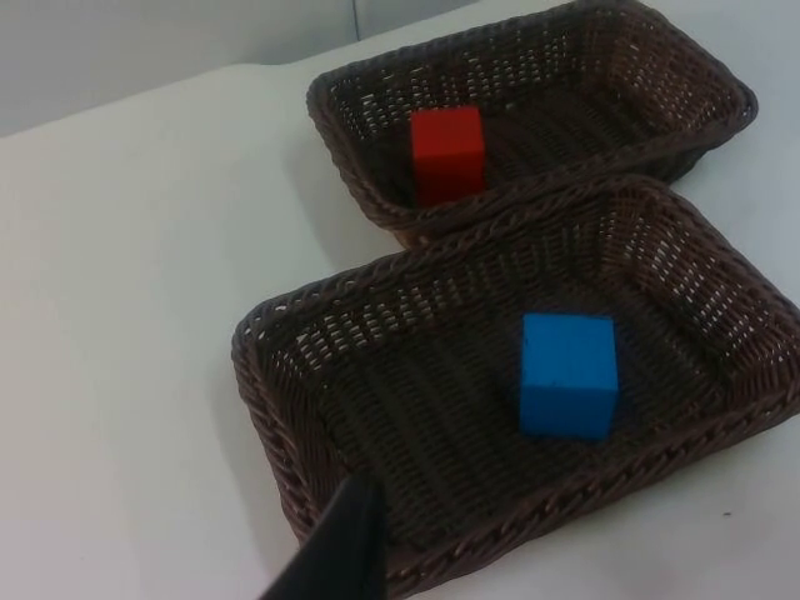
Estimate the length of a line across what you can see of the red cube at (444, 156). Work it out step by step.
Real size: about 4.8 cm
Edges: (414, 159), (484, 153)
Size in the image = sqrt((484 - 414)^2 + (159 - 153)^2) = 70 px
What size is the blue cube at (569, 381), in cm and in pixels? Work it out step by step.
Real size: about 6.9 cm
Edges: (567, 437), (572, 316)
Size in the image = sqrt((572 - 567)^2 + (437 - 316)^2) = 121 px
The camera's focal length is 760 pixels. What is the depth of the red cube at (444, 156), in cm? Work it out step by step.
Depth = focal length * real size / size in the image = 760 * 4.8 / 70 = 52.1 cm
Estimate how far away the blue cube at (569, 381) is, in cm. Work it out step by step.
Depth = focal length * real size / size in the image = 760 * 6.9 / 121 = 43.3 cm
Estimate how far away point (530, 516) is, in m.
0.359
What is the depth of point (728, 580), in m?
0.393
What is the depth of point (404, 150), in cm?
61.3
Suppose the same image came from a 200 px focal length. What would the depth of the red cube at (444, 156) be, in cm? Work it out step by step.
Depth = focal length * real size / size in the image = 200 * 4.8 / 70 = 13.7 cm
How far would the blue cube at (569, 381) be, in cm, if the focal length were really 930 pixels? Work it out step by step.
Depth = focal length * real size / size in the image = 930 * 6.9 / 121 = 53.0 cm
